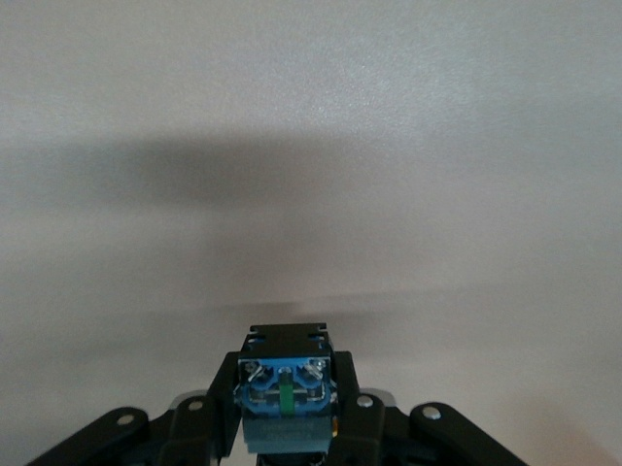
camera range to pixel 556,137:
16.7 cm
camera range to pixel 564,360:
19.8 cm
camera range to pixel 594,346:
19.6 cm
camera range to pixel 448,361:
19.5 cm
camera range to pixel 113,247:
17.3 cm
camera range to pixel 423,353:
19.4 cm
